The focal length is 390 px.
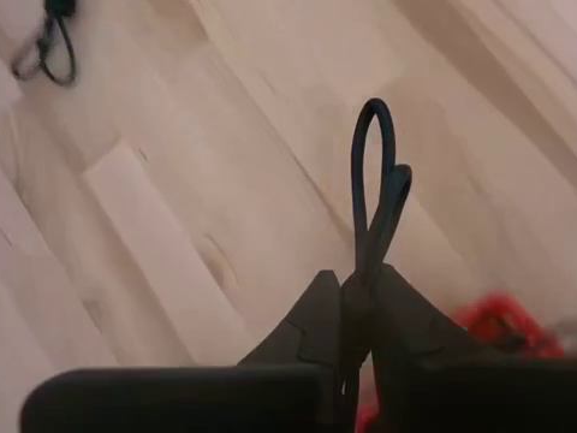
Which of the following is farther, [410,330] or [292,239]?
[292,239]

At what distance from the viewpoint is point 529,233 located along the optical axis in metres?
0.228

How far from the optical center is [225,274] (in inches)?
10.46

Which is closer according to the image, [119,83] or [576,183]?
[576,183]

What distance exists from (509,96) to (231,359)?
246 millimetres

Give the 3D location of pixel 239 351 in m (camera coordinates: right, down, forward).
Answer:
(-0.032, 0.090, 0.261)

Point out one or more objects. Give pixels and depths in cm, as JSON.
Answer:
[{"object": "red basket", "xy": [511, 324], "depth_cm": 18.0}]

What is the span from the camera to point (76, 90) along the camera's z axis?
297 mm

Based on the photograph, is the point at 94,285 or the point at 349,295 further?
the point at 94,285

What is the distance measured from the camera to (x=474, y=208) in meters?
0.235

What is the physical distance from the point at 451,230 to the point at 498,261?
34mm

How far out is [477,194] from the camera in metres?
0.236

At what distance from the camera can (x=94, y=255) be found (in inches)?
11.29

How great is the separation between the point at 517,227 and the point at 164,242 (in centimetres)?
23.2

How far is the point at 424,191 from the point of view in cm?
24.2

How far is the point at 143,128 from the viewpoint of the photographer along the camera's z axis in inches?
11.19

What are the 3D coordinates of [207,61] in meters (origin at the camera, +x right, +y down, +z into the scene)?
(-0.056, -0.108, 0.277)

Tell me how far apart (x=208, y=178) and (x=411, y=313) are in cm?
21.7
